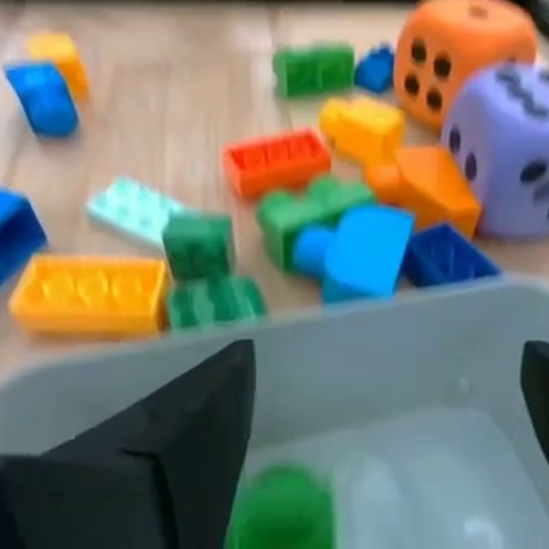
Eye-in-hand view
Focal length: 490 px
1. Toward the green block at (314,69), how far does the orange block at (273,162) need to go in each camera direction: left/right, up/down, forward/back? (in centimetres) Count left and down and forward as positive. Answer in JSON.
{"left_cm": -2.1, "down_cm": -9.7, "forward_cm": 8.9}
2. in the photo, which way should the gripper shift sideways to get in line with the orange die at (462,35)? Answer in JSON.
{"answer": "right"}
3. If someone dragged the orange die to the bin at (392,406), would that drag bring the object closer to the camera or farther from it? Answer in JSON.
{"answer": "closer"}
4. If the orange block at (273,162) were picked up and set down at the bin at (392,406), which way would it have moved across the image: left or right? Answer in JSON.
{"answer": "right"}
